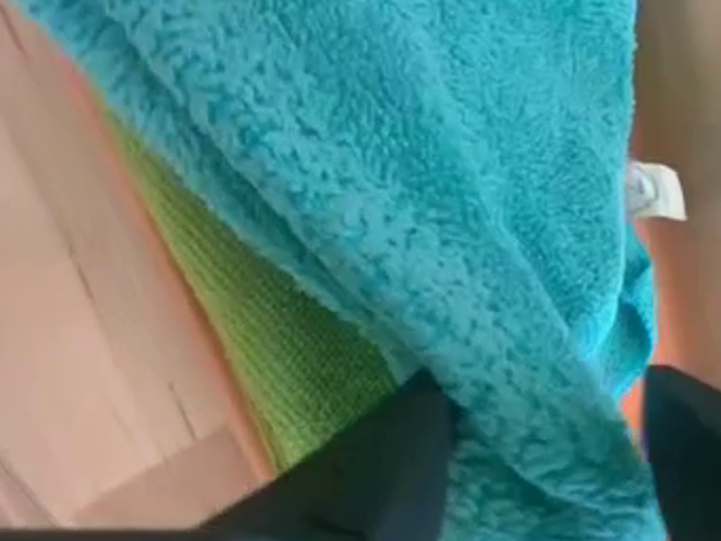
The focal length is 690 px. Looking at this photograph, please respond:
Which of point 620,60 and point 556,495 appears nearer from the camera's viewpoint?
point 556,495

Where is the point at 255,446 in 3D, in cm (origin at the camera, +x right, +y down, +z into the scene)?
(-3.0, 5.2, 21.0)

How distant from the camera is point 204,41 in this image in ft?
0.318

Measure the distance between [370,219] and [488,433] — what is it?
34 mm

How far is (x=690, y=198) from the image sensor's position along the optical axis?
0.237 m

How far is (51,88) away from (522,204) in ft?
0.388

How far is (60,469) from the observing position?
190 mm

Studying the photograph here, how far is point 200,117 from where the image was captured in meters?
0.096

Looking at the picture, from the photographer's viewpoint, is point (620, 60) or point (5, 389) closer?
point (620, 60)

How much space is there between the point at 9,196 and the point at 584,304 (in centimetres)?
13.5

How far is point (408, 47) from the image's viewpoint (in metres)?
0.106

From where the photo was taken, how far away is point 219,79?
9.6 centimetres

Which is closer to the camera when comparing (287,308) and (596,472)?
(596,472)

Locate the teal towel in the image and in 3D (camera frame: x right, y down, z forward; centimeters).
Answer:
(531,425), at (2.4, 2.2, 9.3)

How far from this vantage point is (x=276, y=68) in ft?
0.322

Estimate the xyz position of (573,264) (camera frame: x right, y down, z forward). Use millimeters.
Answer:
(42, -1, 130)

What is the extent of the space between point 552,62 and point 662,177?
81 mm

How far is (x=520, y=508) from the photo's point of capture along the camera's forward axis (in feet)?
0.322
